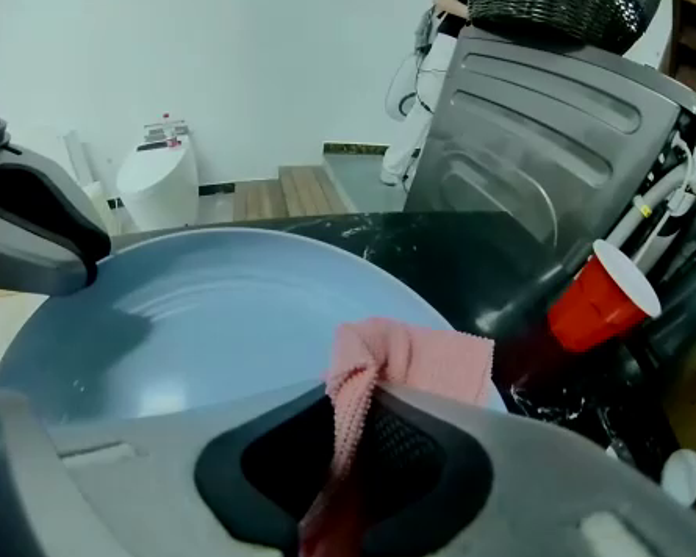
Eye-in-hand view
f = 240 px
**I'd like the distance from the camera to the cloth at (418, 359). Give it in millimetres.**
Roughly 122mm

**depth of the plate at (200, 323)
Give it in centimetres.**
Roughly 12.6cm

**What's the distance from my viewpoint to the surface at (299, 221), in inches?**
Roughly 8.1in

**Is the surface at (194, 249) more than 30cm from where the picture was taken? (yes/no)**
No

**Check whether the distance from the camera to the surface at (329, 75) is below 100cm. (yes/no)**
No

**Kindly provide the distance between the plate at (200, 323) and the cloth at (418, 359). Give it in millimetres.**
Roughly 124mm

